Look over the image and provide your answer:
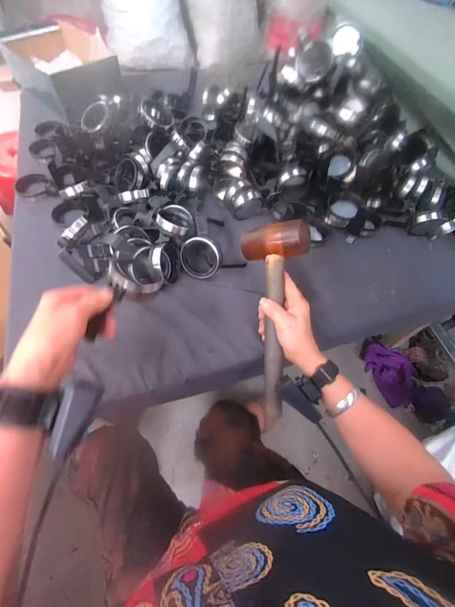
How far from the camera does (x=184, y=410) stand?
2.853 feet

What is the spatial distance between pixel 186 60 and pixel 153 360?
2.191 meters

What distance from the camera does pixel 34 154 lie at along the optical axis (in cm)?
65.3

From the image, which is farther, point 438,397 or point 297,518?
point 438,397

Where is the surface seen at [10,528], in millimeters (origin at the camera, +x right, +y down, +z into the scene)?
(-187, 194, 246)

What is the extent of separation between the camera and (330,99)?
556 mm

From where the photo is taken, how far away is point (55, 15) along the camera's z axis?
1.724 m

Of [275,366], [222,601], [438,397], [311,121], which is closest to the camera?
[222,601]

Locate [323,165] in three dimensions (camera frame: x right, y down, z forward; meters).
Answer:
(0.185, -0.266, 0.549)

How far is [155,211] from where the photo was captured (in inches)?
20.39

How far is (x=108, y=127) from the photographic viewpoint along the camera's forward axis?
61.1 centimetres

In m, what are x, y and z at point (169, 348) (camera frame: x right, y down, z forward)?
(-0.092, 0.071, 0.453)

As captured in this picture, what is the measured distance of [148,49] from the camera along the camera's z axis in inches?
69.86

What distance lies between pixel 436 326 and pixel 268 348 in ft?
2.373

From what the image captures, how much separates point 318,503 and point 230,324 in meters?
0.266

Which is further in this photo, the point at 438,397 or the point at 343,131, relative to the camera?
the point at 438,397

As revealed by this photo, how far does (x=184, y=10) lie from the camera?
1.736 metres

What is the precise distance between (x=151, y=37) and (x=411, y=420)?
2.392m

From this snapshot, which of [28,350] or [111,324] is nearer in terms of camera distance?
[28,350]

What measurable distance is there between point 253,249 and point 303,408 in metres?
0.247

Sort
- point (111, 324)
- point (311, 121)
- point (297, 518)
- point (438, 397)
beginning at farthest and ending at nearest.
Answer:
point (438, 397)
point (311, 121)
point (111, 324)
point (297, 518)

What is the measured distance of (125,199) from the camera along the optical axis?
0.554m

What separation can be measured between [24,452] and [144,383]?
17.6 centimetres
